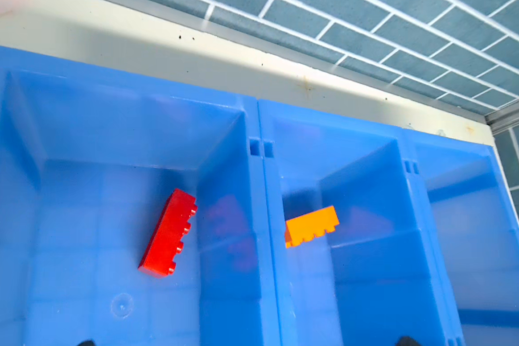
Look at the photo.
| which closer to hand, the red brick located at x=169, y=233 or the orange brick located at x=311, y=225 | the red brick |
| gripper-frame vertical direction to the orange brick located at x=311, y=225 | down |
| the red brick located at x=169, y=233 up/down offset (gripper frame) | down by 2.4 in |
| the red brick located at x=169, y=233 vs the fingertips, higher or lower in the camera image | higher |
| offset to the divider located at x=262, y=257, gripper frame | right by 0.4 in, down by 1.3 in, forward by 2.9 in |
